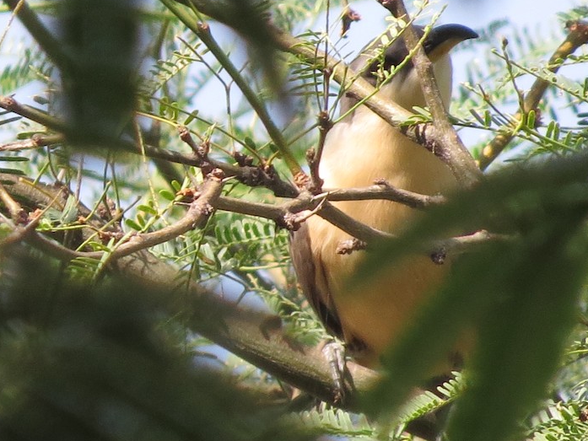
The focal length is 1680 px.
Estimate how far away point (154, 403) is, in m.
0.397
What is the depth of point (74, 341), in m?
0.403
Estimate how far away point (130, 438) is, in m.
0.392
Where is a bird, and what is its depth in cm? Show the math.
Location: (365, 167)
Edges: (347, 352), (413, 27)
Apparent span = √((413 − 347)² + (352 − 27)²) = 332 px
Actual span ≈ 14.5 cm
Distance from the camera = focal length × actual span ÷ apparent span = 1680 × 14.5 ÷ 332 = 73.4 cm
